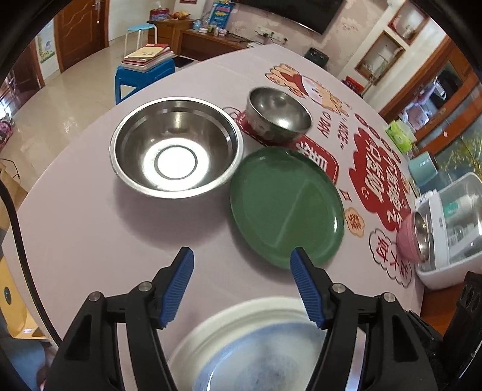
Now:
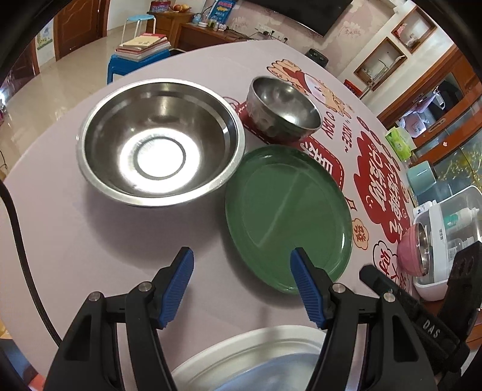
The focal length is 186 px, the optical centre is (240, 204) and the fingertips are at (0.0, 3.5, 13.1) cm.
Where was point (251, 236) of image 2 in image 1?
[252, 223]
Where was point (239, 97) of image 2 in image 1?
[240, 106]
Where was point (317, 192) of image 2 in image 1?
[310, 187]
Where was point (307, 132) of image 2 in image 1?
[300, 134]
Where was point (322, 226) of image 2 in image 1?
[315, 215]
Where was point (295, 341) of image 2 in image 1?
[292, 312]
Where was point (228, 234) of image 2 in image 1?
[233, 220]
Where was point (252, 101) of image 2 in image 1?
[249, 110]
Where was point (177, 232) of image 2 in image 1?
[192, 220]
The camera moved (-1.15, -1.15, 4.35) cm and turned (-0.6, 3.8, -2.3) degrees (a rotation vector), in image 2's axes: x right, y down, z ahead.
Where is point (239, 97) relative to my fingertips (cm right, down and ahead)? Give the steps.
Match in image 1: (240, 106)
Lens distortion: too large to triangulate
Depth by eye ≈ 26.8 cm
Right of the camera ≈ -0.1 cm
Down from the camera ≈ -17.4 cm
From the fingertips = (right, down, depth) - fingertips = (-0.1, -17.4, 26.8) - (0.0, 3.5, 13.1) = (-0.1, -20.9, 13.7) cm
Would the fingertips close on that exact spot? no
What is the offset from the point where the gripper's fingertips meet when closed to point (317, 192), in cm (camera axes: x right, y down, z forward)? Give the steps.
Match in image 1: (310, 187)
Lens distortion: small
Without the rotation = (310, 187) rotated by (0.6, -3.8, 2.3) degrees = (297, 188)
Parallax in x = 297 - 317 = -20 px
Pixels from centre = 297 - 240 = 57 px
Depth = (focal length × move right - pixels from centre × move ahead) / parallax = (186 × (-1.15) - 57 × 4.35) / (-20) = (-213.9 - 247.95) / (-20) = -461.85 / (-20) = 23.1 cm
Right of the camera ≈ 10.2 cm
Down from the camera ≈ -1.6 cm
From the fingertips = (right, down, depth) - fingertips = (10.2, -1.6, 23.1) - (0.0, 3.5, 13.1) = (10.2, -5.1, 10.0) cm
Would the fingertips close on that exact spot? no
